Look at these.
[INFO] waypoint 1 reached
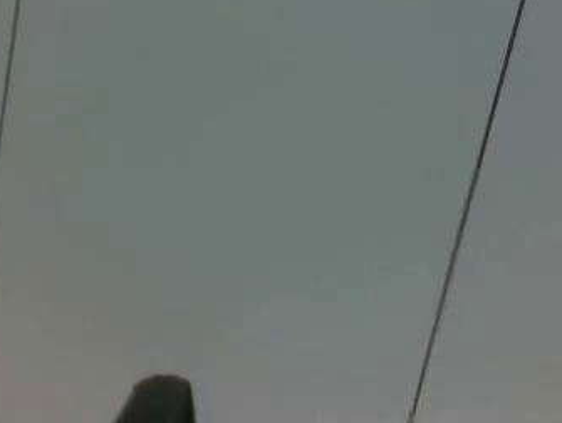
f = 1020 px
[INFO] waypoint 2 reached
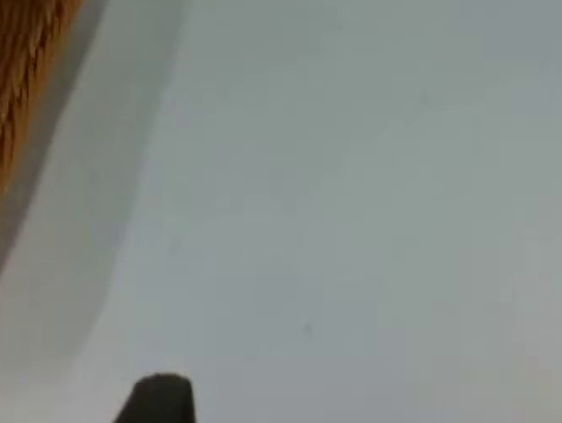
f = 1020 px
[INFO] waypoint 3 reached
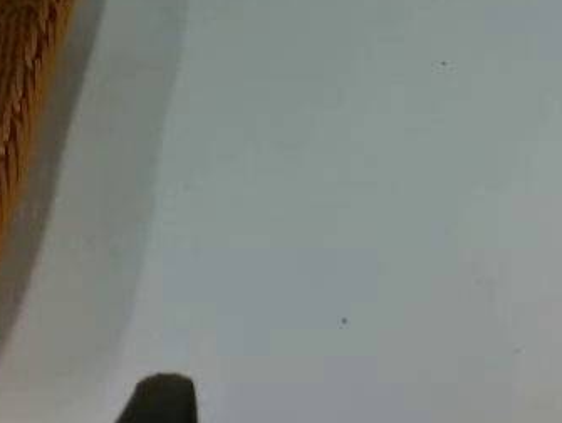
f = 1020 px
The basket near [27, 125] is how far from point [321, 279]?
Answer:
approximately 14.9 cm
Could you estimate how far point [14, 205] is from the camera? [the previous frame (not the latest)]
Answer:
approximately 50.1 cm
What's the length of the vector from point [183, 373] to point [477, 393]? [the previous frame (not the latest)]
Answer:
approximately 12.8 cm
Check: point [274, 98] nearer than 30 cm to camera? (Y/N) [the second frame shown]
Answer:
N
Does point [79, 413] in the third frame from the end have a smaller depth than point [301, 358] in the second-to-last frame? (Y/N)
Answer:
N
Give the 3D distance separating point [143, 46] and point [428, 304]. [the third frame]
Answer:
approximately 22.3 cm
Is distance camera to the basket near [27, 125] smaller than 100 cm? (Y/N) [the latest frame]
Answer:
Y
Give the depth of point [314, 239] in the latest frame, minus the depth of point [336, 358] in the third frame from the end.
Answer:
-42.3 cm
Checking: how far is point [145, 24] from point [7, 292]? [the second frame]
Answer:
approximately 20.2 cm
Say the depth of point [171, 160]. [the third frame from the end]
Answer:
approximately 85.7 cm
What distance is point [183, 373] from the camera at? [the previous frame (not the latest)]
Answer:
approximately 44.8 cm
